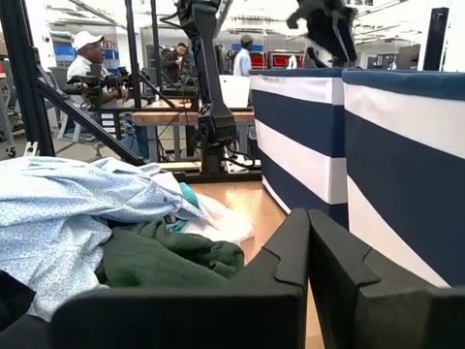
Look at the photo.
**Would rotating the camera to the right push the cloth located at (153, 258) further from the centre of view?**
Yes

**Suppose someone pokes the cloth located at (153, 258) so it slides right in the picture; does it go toward the centre or away from the centre of the frame?**
Toward the centre

